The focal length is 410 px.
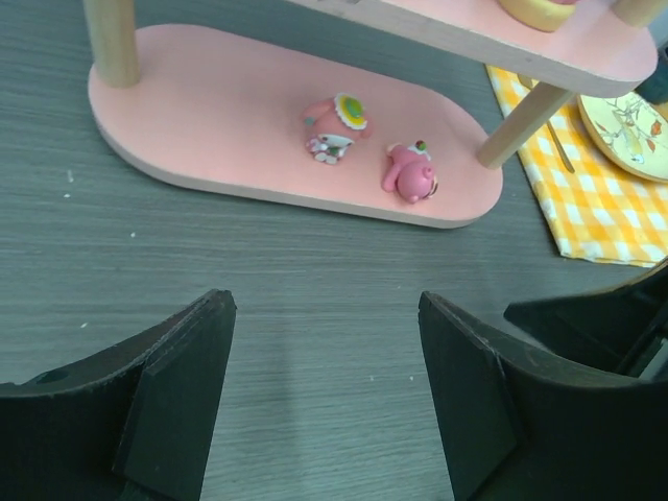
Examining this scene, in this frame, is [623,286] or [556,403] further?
[623,286]

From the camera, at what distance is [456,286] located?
38.2 cm

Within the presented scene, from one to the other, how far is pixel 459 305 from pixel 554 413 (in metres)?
0.324

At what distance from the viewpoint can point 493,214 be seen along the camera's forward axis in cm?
44.5

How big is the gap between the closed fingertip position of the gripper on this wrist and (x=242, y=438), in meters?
0.165

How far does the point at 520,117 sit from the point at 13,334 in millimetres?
432

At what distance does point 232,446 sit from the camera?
0.261 metres

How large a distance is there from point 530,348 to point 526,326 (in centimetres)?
23.2

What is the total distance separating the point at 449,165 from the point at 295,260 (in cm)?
19.0

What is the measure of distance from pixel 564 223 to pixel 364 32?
0.340m

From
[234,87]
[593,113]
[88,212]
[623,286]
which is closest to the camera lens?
[623,286]

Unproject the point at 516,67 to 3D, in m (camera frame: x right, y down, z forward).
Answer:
(0.110, -0.112, 0.246)

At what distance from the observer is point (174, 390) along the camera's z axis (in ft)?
0.310

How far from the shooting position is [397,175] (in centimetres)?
36.3

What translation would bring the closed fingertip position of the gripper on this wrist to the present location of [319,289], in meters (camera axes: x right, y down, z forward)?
(-0.009, 0.012, 0.184)

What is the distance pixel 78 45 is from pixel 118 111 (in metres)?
0.112

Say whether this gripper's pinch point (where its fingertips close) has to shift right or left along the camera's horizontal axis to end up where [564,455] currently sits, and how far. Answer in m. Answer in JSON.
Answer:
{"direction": "right", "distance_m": 0.038}

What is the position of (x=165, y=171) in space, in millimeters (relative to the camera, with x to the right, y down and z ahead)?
(-127, -61, 305)

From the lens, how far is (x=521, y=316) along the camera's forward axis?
0.987 feet

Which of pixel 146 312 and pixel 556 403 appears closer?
pixel 556 403

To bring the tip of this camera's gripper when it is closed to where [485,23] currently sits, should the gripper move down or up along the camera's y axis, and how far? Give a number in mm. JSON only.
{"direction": "up", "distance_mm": 148}

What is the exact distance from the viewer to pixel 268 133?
0.352 m

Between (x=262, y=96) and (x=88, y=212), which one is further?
(x=262, y=96)

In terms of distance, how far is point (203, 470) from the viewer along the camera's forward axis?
11.5 centimetres

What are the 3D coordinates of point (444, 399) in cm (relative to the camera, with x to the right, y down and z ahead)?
(3.2, 4.3, 12.0)

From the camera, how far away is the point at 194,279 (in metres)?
0.303

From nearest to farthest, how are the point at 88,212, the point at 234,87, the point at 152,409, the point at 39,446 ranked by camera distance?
the point at 39,446, the point at 152,409, the point at 88,212, the point at 234,87
